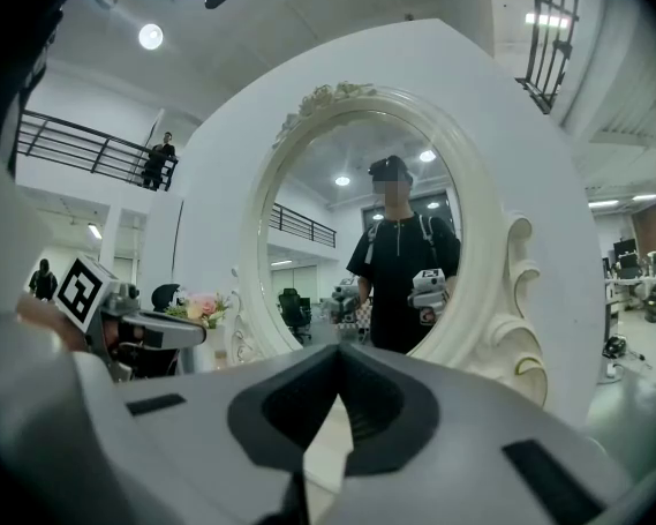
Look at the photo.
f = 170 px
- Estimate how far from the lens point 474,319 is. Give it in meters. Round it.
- 0.16 meters
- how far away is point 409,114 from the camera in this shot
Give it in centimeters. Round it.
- 23 centimeters
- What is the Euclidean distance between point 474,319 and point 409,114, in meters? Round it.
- 0.34 meters
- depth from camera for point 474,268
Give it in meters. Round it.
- 0.18 meters
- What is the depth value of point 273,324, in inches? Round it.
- 15 inches
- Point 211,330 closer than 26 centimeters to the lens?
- No
